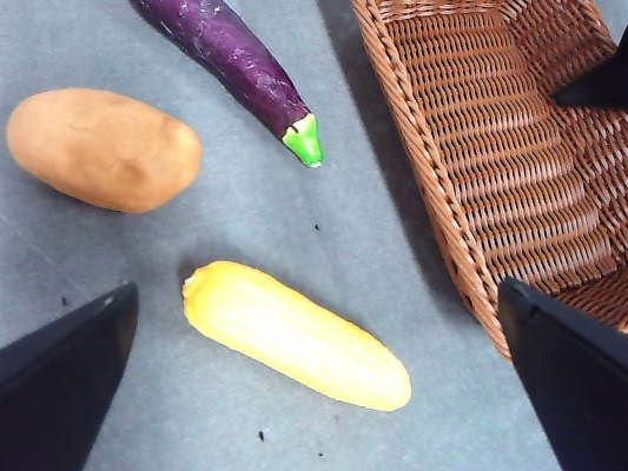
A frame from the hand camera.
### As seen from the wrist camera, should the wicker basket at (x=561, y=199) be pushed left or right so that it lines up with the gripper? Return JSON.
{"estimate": "left"}

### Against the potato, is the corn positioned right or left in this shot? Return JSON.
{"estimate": "right"}

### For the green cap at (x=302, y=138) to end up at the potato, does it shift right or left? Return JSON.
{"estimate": "left"}

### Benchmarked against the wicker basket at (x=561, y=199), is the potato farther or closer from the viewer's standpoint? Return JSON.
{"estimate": "closer"}

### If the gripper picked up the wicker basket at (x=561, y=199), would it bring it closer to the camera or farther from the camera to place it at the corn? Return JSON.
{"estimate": "closer"}

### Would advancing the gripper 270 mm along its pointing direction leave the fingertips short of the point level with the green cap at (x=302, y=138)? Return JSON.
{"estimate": false}

